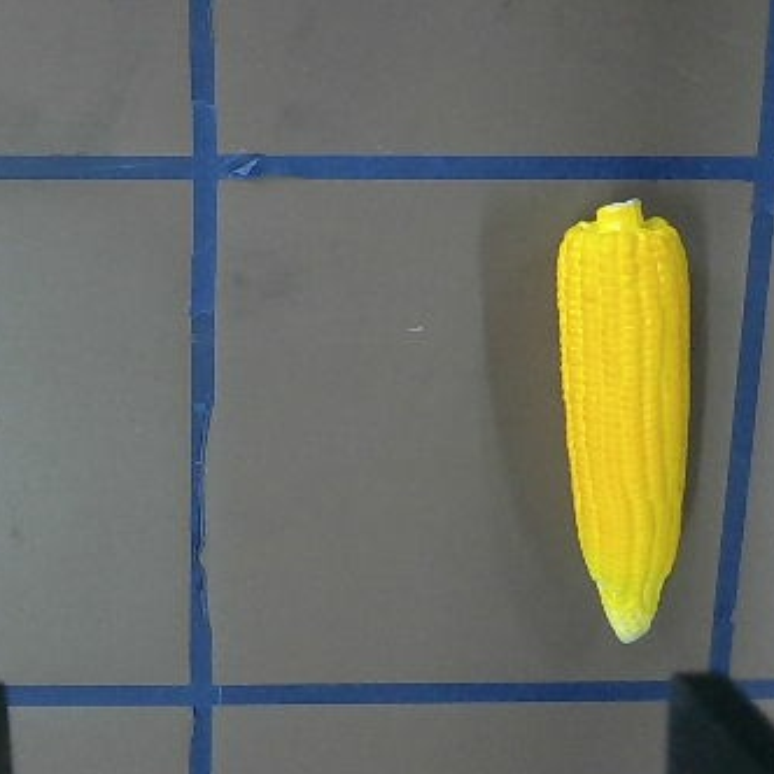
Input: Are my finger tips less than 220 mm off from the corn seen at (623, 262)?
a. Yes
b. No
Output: b.
